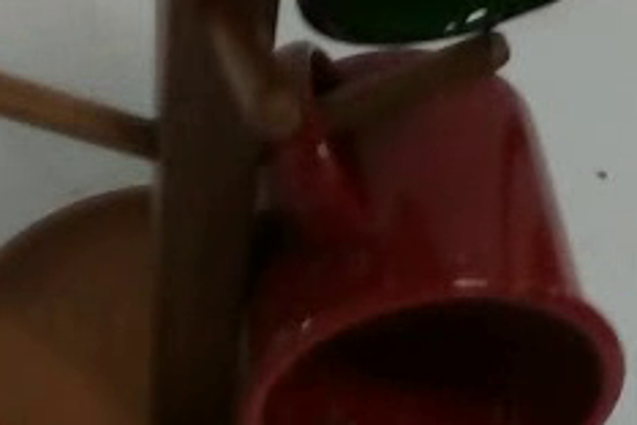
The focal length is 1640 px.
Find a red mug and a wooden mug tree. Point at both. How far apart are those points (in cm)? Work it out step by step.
Red mug: at (453, 350), depth ≈ 47.3 cm
Wooden mug tree: at (83, 360), depth ≈ 48.2 cm
Offset across the image ≈ 10.8 cm
Depth offset = 48.2 - 47.3 = 0.9 cm
Distance = √(offset across the image² + depth offset²) = √(10.8² + 0.9²) = 10.8 cm
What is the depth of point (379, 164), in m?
0.406
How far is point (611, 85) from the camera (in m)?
0.602
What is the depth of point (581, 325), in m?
0.401
